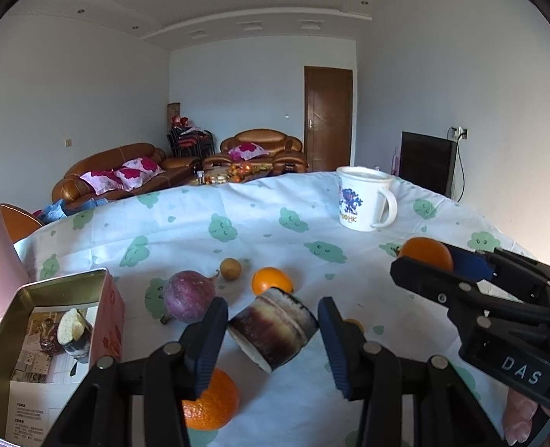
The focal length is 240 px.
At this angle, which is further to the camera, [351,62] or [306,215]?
[351,62]

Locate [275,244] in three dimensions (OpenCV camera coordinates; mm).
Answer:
(1, 30, 337)

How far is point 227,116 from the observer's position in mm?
3975

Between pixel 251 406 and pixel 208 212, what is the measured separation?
313 millimetres

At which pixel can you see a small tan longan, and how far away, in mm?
[230, 268], 258 mm

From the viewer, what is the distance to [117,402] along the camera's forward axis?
1.75 inches

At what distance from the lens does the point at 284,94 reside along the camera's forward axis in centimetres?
379.3

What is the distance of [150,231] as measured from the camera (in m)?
0.341

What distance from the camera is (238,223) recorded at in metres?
0.393

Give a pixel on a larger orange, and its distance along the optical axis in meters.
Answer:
(212, 402), 0.102 meters

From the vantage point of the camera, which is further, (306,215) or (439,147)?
(439,147)

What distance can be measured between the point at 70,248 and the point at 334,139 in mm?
4362

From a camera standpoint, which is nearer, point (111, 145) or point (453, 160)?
point (453, 160)

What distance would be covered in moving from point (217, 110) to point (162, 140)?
3.768 feet

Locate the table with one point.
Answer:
(157, 237)

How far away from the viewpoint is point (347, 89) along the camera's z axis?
368.3 cm

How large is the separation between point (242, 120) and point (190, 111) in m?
1.054

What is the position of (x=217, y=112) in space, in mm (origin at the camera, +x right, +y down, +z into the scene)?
(-1054, -2089, 3950)

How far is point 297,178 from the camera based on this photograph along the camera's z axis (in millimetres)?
468

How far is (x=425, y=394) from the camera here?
49 mm
